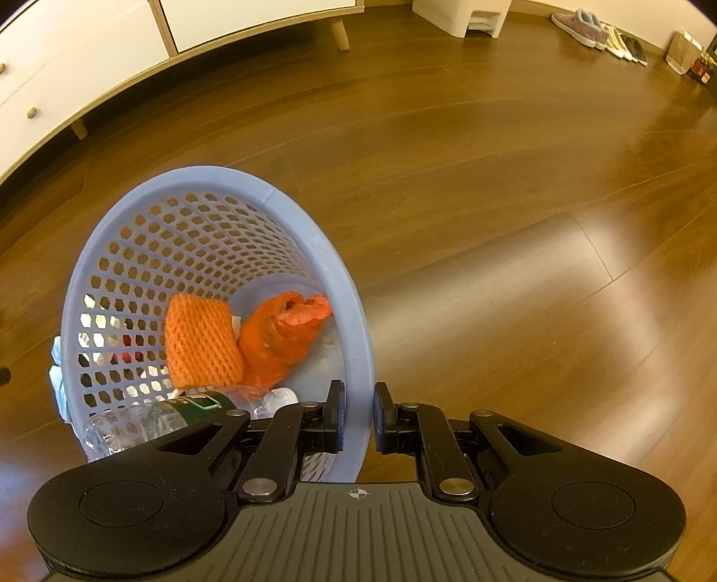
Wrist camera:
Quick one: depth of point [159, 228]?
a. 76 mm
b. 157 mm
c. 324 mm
b. 157 mm

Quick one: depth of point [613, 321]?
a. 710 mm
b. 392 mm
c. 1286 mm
b. 392 mm

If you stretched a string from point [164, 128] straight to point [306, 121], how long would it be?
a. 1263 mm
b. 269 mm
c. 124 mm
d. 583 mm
b. 269 mm

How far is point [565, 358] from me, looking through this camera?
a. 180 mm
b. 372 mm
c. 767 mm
b. 372 mm

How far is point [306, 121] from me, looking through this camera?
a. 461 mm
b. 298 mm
a. 461 mm

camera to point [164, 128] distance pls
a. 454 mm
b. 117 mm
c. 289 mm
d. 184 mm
a. 454 mm

